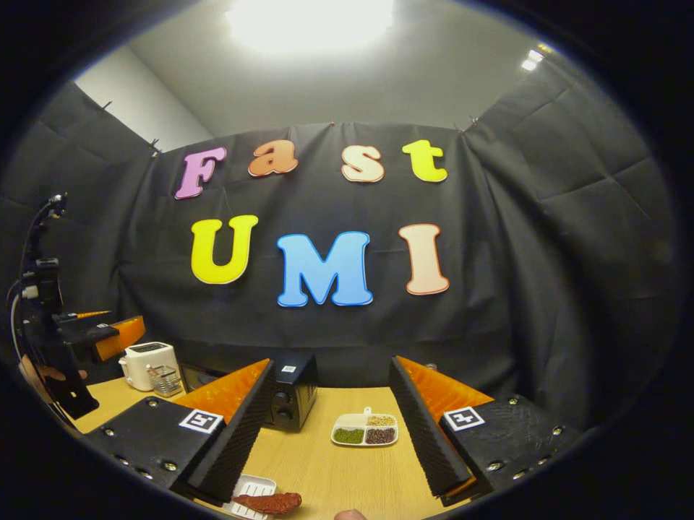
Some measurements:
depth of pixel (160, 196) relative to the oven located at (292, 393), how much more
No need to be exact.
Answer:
About 509 millimetres
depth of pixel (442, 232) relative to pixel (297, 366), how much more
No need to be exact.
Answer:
About 349 millimetres
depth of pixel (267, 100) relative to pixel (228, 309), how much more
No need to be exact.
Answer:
About 943 millimetres
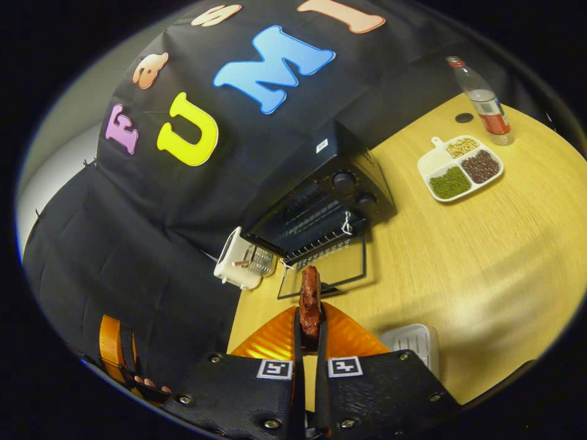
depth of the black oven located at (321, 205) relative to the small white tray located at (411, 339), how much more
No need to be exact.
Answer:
About 321 millimetres
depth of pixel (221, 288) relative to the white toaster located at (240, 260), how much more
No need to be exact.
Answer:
About 563 millimetres
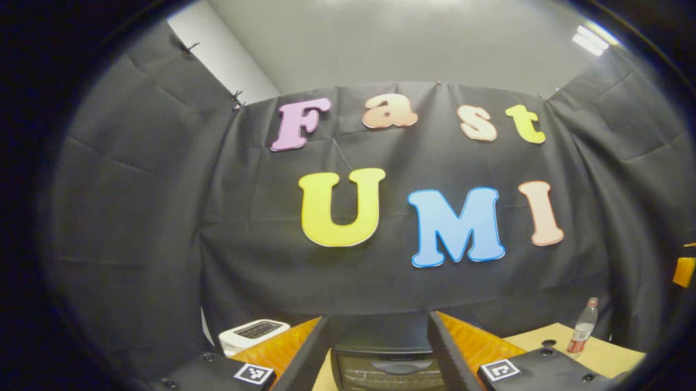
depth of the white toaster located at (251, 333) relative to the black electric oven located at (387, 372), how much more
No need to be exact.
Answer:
About 145 millimetres
